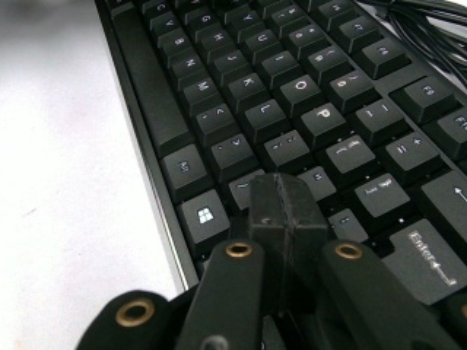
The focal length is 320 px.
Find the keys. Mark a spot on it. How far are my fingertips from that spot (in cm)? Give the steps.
Where the fingertips would meet: at (268, 193), depth ≈ 11.2 cm
Keys: at (299, 95), depth ≈ 13.4 cm
Ahead = object depth − fingertip depth = 13.4 − 11.2 = 2.2 cm
Right of the fingertips ≈ 1.5 cm
Down from the fingertips ≈ -4.0 cm
Total distance = √(ahead² + right² + down²) = √(2.2² + 1.5² + (-4.0)²) = 4.8 cm
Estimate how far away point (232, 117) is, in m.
0.135
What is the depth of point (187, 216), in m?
0.117
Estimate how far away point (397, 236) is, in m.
0.099
